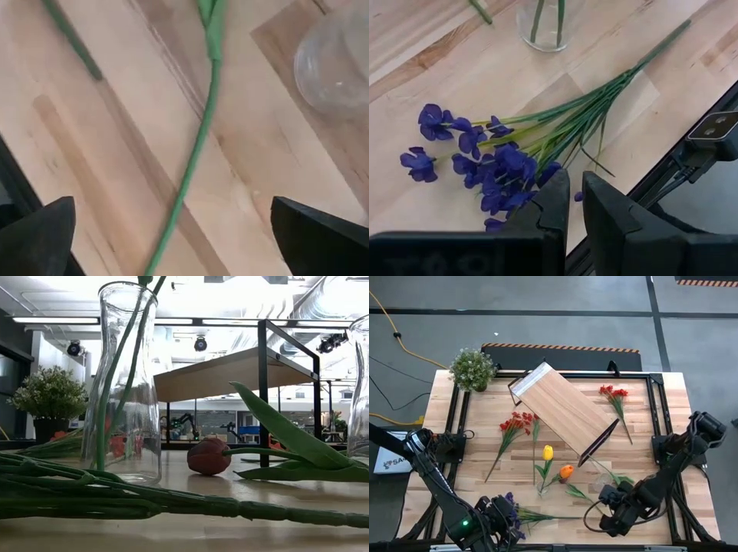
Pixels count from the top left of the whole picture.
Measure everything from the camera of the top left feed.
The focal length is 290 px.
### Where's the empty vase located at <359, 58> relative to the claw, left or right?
right

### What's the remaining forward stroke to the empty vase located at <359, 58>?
~2.7 inches

